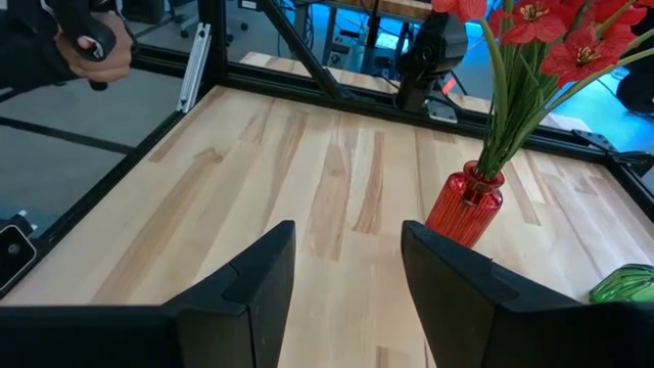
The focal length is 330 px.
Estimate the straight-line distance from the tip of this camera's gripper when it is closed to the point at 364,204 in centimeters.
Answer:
31.6

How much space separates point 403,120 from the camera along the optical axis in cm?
59.5

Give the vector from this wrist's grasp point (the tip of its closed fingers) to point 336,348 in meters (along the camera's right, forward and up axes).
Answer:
(0.000, 0.174, -0.126)

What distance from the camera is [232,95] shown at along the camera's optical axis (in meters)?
0.59

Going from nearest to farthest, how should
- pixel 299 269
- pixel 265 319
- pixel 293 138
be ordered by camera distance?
pixel 265 319
pixel 299 269
pixel 293 138

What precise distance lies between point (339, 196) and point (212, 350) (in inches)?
15.20

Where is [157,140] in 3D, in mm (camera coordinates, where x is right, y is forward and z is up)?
(-236, 465, 56)

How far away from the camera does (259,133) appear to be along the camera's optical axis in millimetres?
511

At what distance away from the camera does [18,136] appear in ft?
5.12

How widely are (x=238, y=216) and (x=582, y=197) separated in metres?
0.51

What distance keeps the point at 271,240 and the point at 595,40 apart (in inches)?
7.86

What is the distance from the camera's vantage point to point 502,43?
0.596ft

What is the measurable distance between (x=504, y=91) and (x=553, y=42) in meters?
0.04

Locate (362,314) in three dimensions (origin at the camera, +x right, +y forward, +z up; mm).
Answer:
(35, 310, -126)

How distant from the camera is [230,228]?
364mm

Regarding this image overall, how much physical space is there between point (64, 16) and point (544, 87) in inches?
15.49

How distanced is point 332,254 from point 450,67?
1.243 feet

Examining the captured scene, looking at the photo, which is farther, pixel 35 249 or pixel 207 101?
pixel 207 101

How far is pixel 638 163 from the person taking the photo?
1.847 ft

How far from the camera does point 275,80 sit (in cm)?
64.1

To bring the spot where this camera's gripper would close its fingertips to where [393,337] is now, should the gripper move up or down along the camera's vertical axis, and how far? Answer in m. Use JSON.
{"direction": "down", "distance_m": 0.124}

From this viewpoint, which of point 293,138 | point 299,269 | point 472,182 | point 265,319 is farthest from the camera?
point 293,138

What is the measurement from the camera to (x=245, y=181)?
0.42 metres

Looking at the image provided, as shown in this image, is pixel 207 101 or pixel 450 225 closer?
pixel 450 225

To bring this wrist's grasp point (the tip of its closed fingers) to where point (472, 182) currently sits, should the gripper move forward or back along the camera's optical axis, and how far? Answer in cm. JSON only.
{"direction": "forward", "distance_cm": 17.4}

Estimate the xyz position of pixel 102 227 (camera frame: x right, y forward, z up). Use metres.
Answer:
(-0.232, 0.342, -0.050)

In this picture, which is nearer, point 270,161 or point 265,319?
point 265,319
